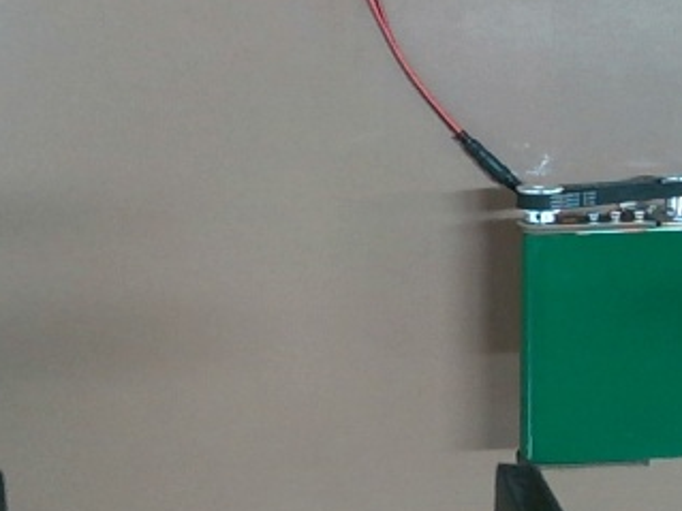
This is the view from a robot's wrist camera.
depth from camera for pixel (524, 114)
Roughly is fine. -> Estimated at 0.56 meters.
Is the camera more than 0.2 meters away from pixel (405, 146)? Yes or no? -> Yes
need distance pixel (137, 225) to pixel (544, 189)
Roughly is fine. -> Somewhere around 0.27 meters.
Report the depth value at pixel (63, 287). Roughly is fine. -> The depth is 0.56 meters.
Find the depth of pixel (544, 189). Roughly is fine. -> Around 0.51 meters.
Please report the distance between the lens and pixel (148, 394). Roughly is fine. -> Roughly 0.59 meters.
